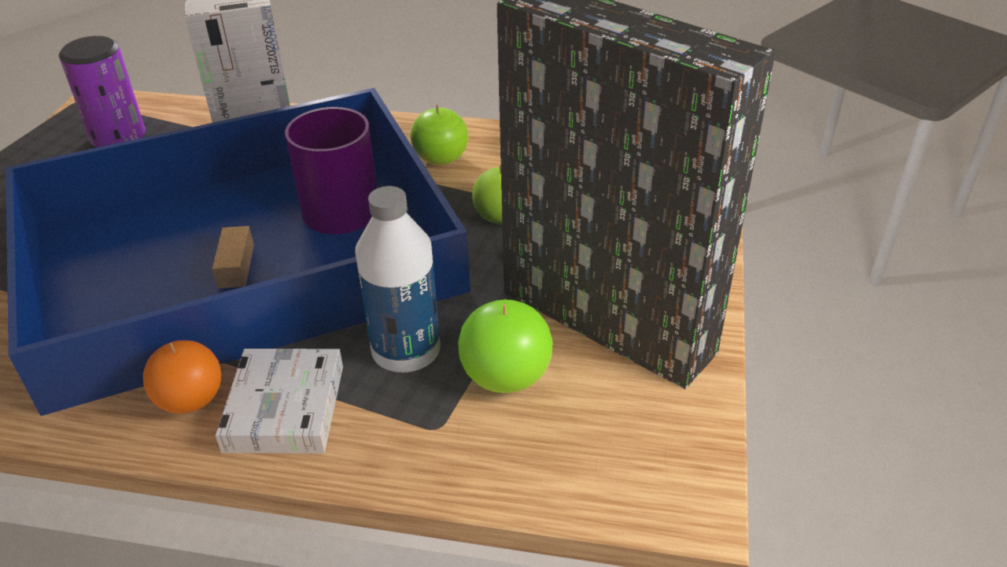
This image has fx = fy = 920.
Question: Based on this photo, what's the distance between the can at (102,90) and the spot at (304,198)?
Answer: about 305mm

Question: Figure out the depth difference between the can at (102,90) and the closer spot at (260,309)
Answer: about 242mm

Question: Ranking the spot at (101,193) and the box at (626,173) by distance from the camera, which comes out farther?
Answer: the spot at (101,193)

